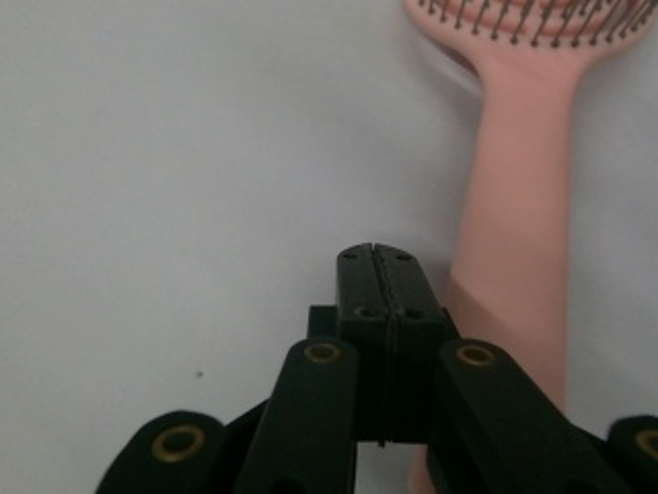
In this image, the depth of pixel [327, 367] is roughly 66 mm.
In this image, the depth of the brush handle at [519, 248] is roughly 92 mm.
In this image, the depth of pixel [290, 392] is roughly 61 mm.
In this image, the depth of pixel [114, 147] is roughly 136 mm.
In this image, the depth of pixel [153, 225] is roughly 130 mm.
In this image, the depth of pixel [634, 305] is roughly 111 mm.
